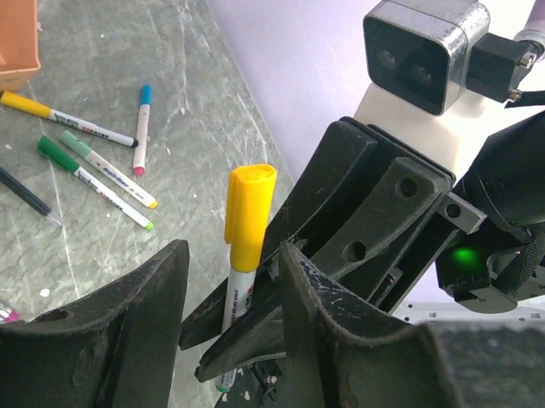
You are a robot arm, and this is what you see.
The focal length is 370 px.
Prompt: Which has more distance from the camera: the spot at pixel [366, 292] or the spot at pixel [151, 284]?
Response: The spot at pixel [366, 292].

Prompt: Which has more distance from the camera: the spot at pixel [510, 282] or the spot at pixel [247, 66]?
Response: The spot at pixel [247, 66].

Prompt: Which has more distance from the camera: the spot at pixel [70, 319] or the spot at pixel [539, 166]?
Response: The spot at pixel [539, 166].

